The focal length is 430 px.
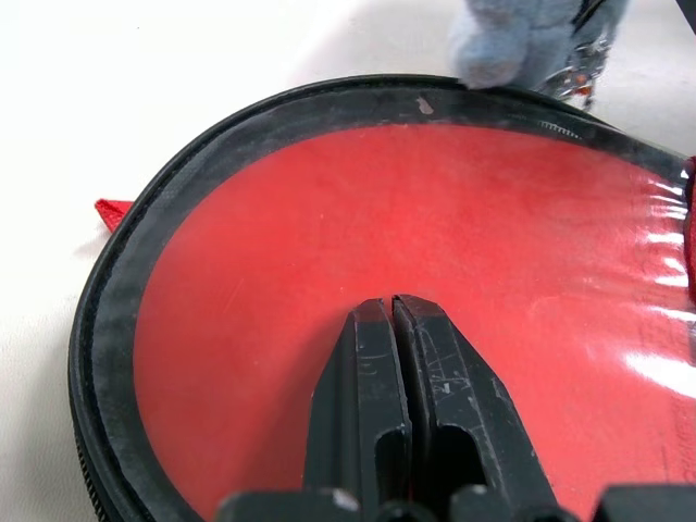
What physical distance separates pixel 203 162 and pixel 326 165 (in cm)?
3.8

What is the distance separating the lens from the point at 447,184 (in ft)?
0.434

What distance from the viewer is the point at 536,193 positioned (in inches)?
5.18

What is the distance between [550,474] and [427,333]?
4.4cm

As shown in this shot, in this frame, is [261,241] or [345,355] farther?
[261,241]

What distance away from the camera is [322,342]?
4.05 inches

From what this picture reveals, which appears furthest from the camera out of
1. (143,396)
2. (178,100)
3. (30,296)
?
(178,100)

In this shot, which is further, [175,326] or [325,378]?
[175,326]

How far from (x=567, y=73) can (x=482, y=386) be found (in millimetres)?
143

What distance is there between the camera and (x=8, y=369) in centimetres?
12.2

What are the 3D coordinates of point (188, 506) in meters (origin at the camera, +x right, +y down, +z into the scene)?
(-0.031, 0.048, 0.082)

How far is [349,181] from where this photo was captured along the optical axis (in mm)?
132

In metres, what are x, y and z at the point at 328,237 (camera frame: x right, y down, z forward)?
(-0.005, -0.007, 0.120)

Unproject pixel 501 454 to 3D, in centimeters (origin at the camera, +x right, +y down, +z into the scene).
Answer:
(2.1, 2.6, 5.6)

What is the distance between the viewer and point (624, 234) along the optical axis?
0.124 metres

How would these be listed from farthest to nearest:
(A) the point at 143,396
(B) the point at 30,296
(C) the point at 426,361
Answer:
(B) the point at 30,296, (A) the point at 143,396, (C) the point at 426,361

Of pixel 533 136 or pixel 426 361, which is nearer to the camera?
pixel 426 361

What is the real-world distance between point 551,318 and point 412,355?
0.178 ft

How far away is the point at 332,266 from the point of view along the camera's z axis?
11.4 cm

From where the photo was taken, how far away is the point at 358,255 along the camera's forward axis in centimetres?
11.7

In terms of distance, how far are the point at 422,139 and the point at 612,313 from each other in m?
0.077

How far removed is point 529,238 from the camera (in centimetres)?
12.2

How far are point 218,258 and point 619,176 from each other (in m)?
0.129
